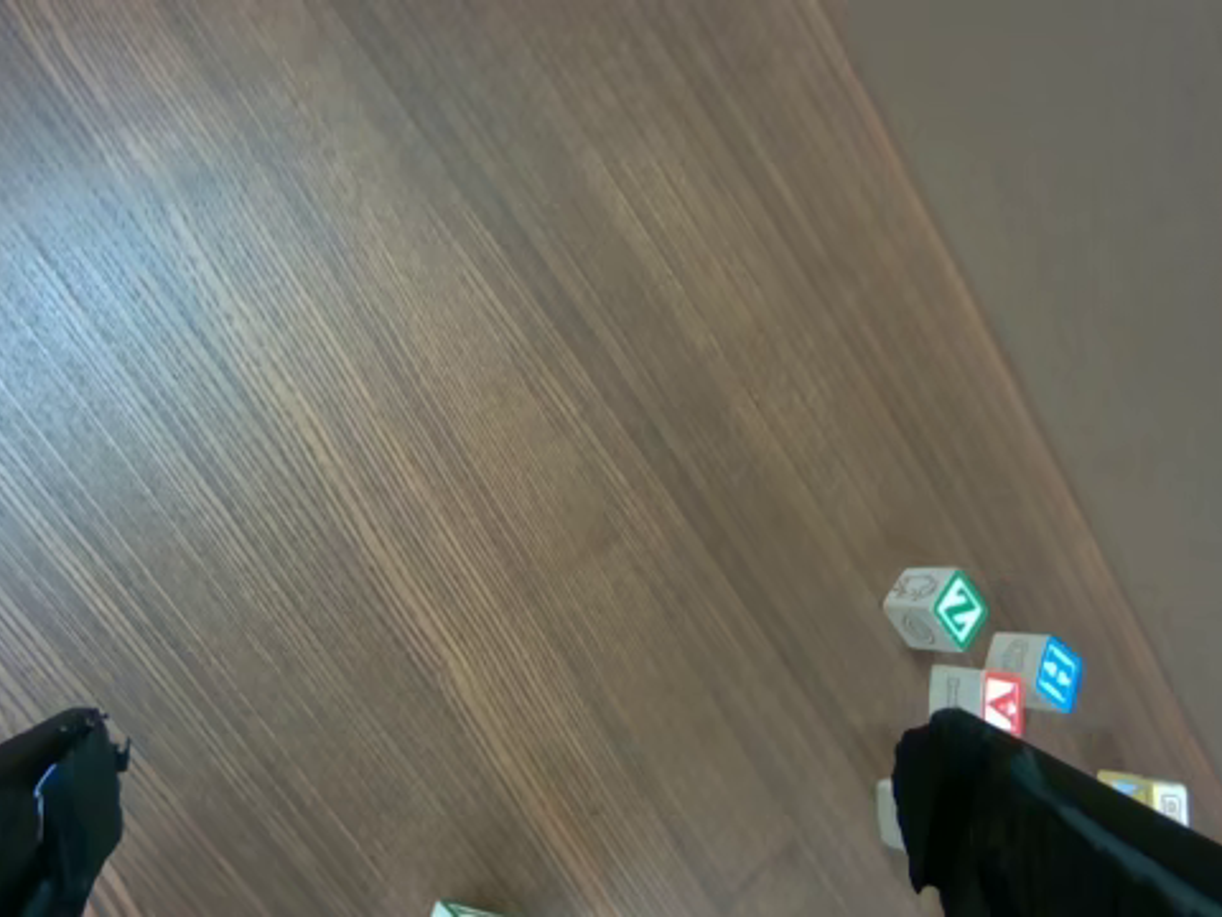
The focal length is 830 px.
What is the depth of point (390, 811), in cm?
30.2
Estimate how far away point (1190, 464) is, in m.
0.43
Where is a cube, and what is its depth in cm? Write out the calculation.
Pixel: (933, 602)
Edge pixels: (884, 610), (986, 610)
Size in the image = 986 - 884 = 102 px
Actual size ≈ 4.6 cm
Depth = focal length × actual size / size in the image = 830 × 4.6 / 102 = 37.4 cm
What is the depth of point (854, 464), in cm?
41.7
